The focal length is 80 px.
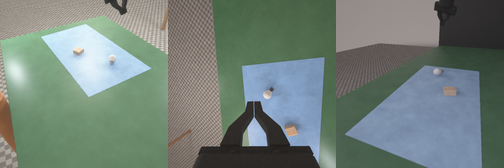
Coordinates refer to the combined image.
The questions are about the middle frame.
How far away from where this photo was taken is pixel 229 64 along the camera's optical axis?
374mm

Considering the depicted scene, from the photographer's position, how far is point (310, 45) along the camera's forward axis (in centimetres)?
27.3

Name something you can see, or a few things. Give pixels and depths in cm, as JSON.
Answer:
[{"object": "block", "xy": [291, 130], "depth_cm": 31.9}, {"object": "bulb", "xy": [268, 93], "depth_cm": 30.9}]

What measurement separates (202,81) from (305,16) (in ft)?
4.979

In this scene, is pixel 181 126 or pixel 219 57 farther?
pixel 181 126

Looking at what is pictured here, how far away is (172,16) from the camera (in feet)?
4.282

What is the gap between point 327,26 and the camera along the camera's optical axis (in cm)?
25.2

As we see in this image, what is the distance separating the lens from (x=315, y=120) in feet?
1.001

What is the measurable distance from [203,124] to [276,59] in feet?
5.945

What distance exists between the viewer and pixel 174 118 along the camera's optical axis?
5.714ft

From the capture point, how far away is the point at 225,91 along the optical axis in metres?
0.405

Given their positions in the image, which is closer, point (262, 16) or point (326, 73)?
point (326, 73)

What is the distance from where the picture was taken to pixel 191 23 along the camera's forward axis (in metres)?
1.219

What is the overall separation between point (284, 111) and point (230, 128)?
0.311m

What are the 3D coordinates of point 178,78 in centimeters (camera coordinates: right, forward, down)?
(-143.4, 150.3, -10.2)

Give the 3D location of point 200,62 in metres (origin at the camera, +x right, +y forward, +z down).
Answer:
(-0.859, 1.289, -0.358)

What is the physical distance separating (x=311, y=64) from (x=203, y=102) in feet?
5.370

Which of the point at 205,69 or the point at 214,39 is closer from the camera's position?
the point at 214,39
